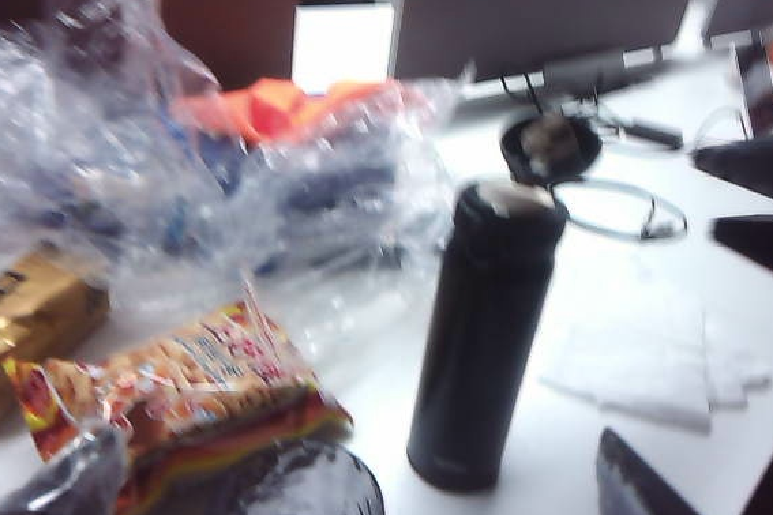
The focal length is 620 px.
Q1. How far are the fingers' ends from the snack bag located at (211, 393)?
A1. 12.0 inches

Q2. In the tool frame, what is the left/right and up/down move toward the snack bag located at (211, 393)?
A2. left: 4.4 inches; down: 7.8 inches

